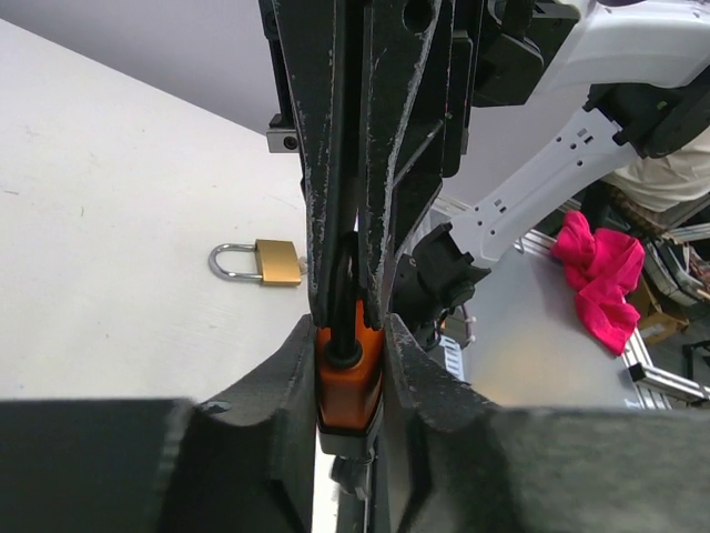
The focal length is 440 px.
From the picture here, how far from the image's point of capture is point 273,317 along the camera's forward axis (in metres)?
0.52

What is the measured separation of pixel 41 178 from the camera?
48.7 centimetres

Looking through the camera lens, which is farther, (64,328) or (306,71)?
(64,328)

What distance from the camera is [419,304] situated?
1.865ft

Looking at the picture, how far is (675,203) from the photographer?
1672mm

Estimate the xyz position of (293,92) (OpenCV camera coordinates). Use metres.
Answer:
(-0.017, -0.048, 0.114)

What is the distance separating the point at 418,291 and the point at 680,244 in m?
2.49

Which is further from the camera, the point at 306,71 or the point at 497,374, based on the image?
the point at 497,374

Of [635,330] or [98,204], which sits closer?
[98,204]

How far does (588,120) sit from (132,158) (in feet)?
1.76

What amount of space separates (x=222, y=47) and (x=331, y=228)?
0.68m

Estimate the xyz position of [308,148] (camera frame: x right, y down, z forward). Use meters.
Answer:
(-0.013, -0.032, 0.112)

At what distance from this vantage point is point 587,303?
80.3 cm

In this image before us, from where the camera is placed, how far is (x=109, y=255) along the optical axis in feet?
1.54

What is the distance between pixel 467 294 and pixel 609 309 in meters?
0.44

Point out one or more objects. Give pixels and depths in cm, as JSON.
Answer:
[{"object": "orange-cased padlock", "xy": [351, 382], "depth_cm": 11.8}, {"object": "pink cloth", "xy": [599, 278], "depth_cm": 82.2}]

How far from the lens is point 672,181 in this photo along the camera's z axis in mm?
1593

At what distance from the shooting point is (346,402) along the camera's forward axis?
0.12 m
